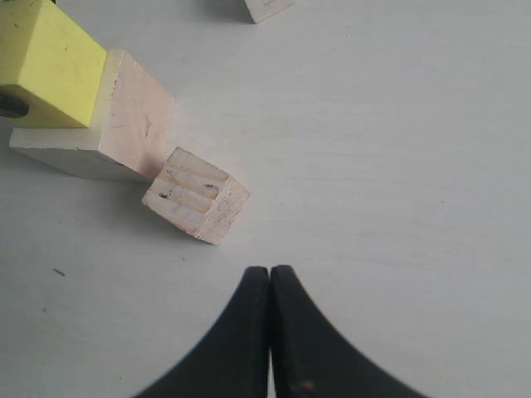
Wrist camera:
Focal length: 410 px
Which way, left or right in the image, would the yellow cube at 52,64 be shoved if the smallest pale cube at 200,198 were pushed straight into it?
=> left
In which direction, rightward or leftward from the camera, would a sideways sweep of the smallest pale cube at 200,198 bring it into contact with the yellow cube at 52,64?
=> leftward
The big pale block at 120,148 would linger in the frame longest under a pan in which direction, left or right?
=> left
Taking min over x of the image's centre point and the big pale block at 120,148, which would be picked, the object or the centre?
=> the object
